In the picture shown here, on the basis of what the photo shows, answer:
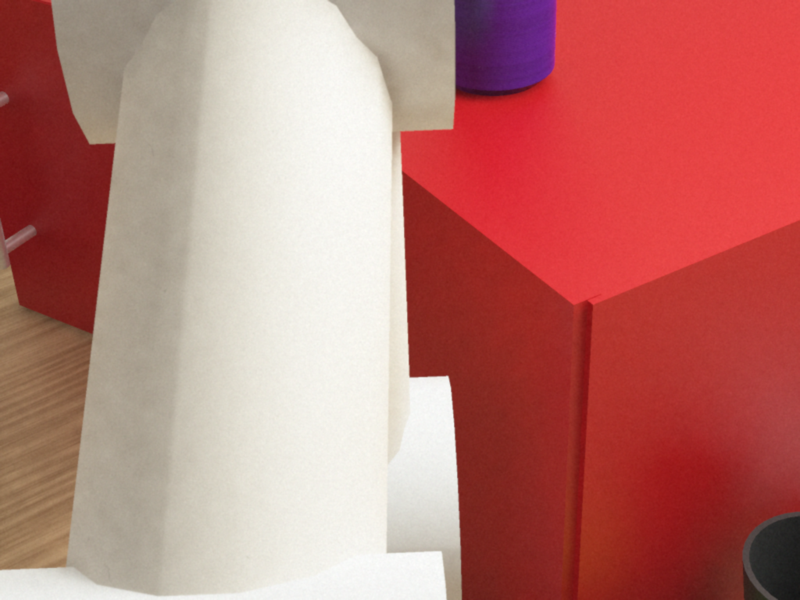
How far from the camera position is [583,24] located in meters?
0.785

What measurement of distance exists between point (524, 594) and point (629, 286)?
189 mm

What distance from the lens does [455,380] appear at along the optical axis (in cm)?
68.6

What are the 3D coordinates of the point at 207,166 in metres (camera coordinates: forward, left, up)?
(0.383, 0.050, 0.035)

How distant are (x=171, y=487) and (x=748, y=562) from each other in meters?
0.400

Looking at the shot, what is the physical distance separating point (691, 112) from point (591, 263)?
14.2 cm

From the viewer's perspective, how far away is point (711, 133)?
682 millimetres

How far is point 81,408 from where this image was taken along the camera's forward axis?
0.916 m

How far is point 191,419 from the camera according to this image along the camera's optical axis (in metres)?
0.350

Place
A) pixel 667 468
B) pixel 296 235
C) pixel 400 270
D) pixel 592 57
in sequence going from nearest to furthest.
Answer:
pixel 296 235 < pixel 400 270 < pixel 667 468 < pixel 592 57

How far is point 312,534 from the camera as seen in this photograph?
13.54 inches

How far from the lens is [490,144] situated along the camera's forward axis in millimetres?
680

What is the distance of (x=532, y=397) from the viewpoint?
62.6cm

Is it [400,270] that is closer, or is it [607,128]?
[400,270]

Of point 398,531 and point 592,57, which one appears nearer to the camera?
point 398,531

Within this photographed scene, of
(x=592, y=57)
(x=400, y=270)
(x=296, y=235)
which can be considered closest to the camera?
(x=296, y=235)

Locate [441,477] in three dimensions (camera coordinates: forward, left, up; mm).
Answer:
(549, -15, -67)

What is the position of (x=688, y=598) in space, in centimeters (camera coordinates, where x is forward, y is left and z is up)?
(71.9, -14.2, -14.6)

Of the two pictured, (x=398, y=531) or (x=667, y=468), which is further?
(x=667, y=468)

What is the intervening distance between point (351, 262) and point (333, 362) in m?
0.032

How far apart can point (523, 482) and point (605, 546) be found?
4.6 centimetres

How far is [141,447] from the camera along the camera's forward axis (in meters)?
0.351

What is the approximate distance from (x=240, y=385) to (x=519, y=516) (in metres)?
0.344
